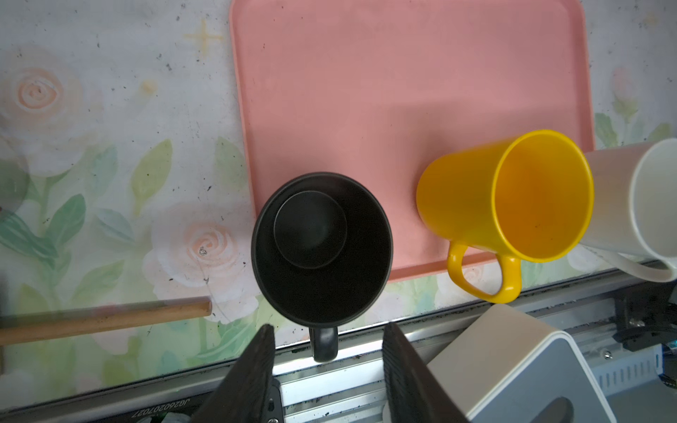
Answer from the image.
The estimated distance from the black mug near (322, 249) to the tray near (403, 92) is 17 centimeters.
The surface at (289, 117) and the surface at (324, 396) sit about 26 centimeters from each other.
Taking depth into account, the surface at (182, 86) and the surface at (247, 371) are 23 centimeters apart.
